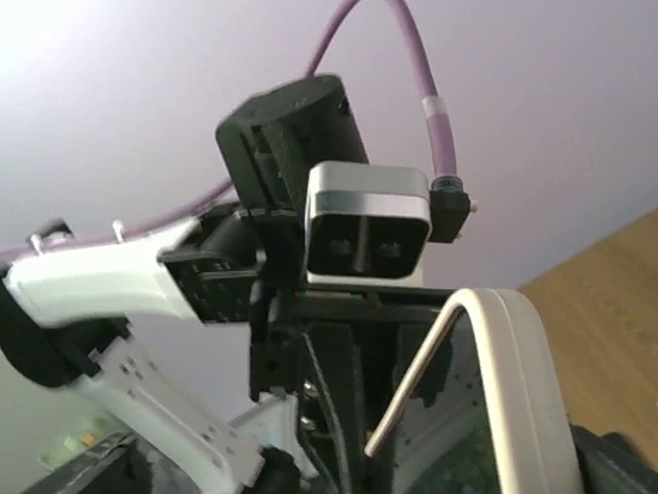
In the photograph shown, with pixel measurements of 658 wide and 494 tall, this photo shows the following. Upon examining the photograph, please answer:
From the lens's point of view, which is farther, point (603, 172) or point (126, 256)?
point (603, 172)

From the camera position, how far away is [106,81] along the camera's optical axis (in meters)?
0.714

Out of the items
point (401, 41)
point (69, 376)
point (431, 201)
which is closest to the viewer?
point (431, 201)

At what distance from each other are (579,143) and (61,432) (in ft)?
3.019

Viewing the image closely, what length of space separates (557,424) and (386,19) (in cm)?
70.1

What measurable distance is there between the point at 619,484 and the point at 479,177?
0.759 meters

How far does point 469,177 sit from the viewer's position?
79.3cm

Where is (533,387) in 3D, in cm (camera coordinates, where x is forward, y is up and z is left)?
(8.4, -2.2, -3.2)

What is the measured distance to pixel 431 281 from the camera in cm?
85.4

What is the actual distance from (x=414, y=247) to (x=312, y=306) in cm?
5.2

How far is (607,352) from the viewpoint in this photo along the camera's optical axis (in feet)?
2.031

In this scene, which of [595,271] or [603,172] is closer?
[595,271]

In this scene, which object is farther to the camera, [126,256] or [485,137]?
[485,137]

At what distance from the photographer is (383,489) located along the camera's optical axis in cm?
18.4

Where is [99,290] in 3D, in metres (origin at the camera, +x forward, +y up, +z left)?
(0.408, -0.032, 0.168)

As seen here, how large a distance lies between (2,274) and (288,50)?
436mm

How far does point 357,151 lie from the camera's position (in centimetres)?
28.1

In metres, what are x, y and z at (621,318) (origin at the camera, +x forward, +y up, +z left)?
(0.647, -0.085, -0.352)

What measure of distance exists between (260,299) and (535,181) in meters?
0.663

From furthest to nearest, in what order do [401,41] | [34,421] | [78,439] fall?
[34,421], [78,439], [401,41]

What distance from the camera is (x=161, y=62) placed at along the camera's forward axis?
710 millimetres

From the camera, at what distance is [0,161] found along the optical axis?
74.3 centimetres

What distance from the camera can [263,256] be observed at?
32.2 centimetres
